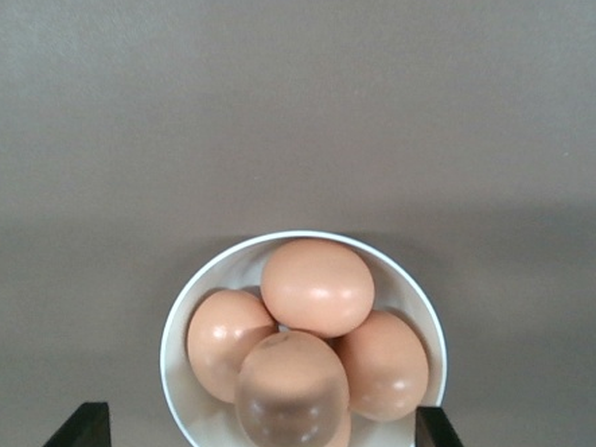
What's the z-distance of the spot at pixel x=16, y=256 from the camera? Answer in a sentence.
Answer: The depth is 25.6cm.
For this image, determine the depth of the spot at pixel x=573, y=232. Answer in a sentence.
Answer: It's about 24.3cm away.
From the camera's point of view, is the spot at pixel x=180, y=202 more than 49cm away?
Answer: No
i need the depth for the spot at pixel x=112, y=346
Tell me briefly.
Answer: Looks like 26.3cm.
